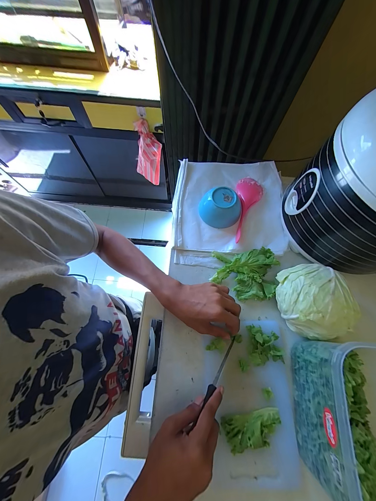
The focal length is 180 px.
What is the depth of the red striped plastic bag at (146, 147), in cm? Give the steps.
Opposite edges: (146, 120), (149, 182)
True size ~ 33.9 cm
Apparent size = sqrt((149 - 146)**2 + (182 - 120)**2) = 62 px
Distance = focal length * true size / apparent size = 180 * 33.9 / 62 = 98.4 cm
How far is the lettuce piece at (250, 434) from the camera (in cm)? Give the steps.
Opposite edges: (224, 434), (281, 421)
True size ~ 9.4 cm
Apparent size = sqrt((281 - 224)**2 + (434 - 421)**2) = 58 px
Distance = focal length * true size / apparent size = 180 * 9.4 / 58 = 29.2 cm
